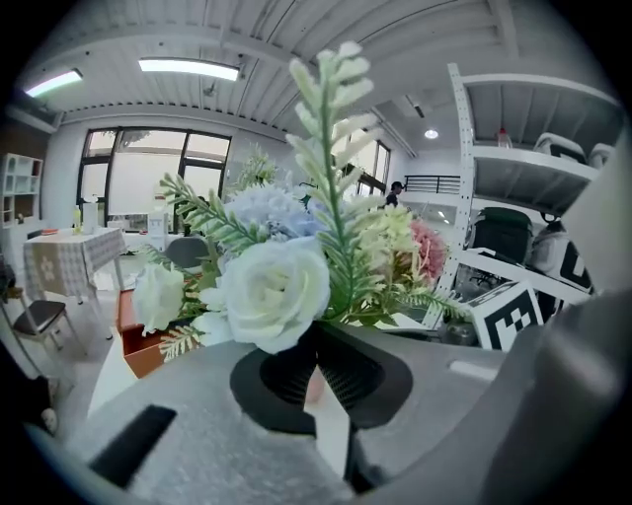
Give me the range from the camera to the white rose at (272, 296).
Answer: 8.1 cm
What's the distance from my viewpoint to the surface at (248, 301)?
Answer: 7.8 cm
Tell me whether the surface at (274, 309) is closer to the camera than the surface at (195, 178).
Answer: Yes
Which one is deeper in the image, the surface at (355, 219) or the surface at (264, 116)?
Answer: The surface at (264, 116)
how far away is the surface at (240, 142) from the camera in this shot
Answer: 234.4 cm
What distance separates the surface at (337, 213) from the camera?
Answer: 9.4 cm
